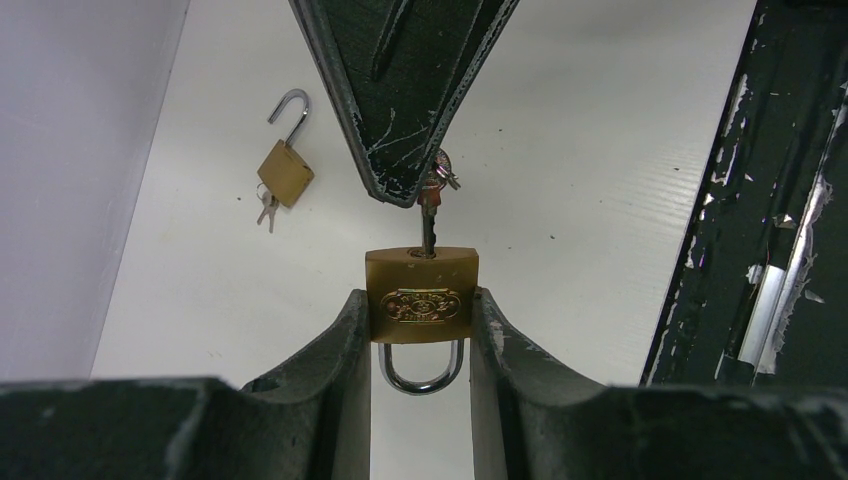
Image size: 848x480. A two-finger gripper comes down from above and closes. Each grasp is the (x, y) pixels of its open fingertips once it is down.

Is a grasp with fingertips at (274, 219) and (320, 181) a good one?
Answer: No

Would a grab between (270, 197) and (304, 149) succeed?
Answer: Yes

